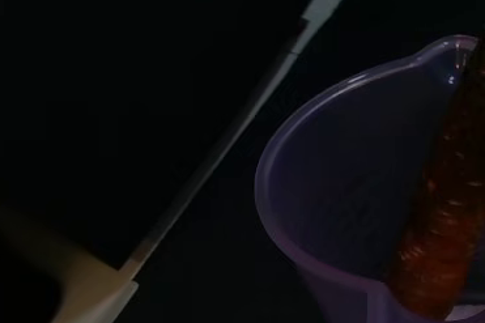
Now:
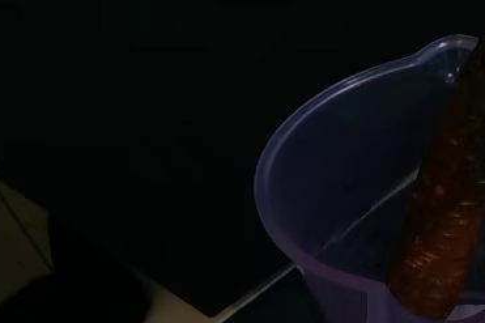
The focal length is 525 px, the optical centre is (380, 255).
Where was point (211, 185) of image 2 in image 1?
[51, 95]
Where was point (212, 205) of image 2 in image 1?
[62, 121]
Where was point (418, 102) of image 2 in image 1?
moved
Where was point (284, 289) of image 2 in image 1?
[181, 229]
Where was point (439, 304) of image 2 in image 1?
moved
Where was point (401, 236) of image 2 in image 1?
moved
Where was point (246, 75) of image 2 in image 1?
out of view
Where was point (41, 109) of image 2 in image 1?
out of view
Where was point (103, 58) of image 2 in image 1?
out of view
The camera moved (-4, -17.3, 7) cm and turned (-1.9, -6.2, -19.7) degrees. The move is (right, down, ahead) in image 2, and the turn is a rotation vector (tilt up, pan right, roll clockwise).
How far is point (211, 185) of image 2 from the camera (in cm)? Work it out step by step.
Match in image 1: (51, 95)
Lens distortion: small
Corrected for the turn = (51, 95) rotated by (1.9, 6.2, 19.7) degrees = (192, -4)
Parallax in y = -4 - 185 = -189 px
Pixels from centre = -4 - 255 = -259 px
Depth = (focal length × move down - pixels from centre × move ahead) / parallax = (525 × (-17.3) - (-259) × 7) / (-189) = (-9082.5 - (-1813)) / (-189) = -7269.5 / (-189) = 38.5 cm
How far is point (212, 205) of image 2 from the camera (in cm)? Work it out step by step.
Match in image 1: (62, 121)
Lens distortion: small
Corrected for the turn = (62, 121) rotated by (1.9, 6.2, 19.7) degrees = (194, 24)
Parallax in y = 24 - 205 = -181 px
Pixels from centre = 24 - 255 = -231 px
Depth = (focal length × move down - pixels from centre × move ahead) / parallax = (525 × (-17.3) - (-231) × 7) / (-181) = (-9082.5 - (-1617)) / (-181) = -7465.5 / (-181) = 41.2 cm
